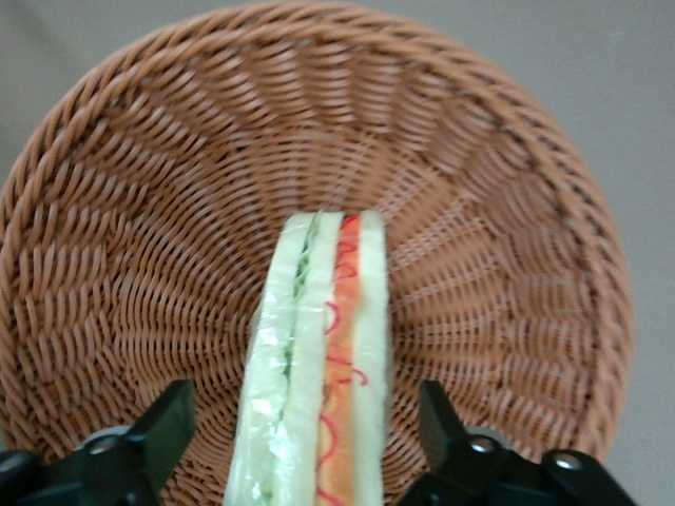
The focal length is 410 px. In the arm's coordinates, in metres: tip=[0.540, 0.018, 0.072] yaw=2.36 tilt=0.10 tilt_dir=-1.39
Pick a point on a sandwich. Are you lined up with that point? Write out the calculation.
Sandwich: at (317, 369)
Where the gripper would land: (310, 389)
Error right in the image ~ 0.006 m
Error up in the image ~ 0.016 m
Image right, in the arm's axes = (cos(yaw), sin(yaw)) = (cos(2.36), sin(2.36)) = (-0.710, 0.704)
Image up, in the arm's axes = (-sin(yaw), cos(yaw)) = (-0.704, -0.710)
Move = error right * image right + error up * image up = 0.006 * (-0.710, 0.704) + 0.016 * (-0.704, -0.710) = (-0.016, -0.007) m
Target = tip + move = (0.540, 0.018) + (-0.016, -0.007) = (0.524, 0.011) m
Length of the move = sqrt((-0.016)**2 + (-0.007)**2) = 0.017 m
Lined up (within 0.02 m)? 0.017 < 0.02, so yes
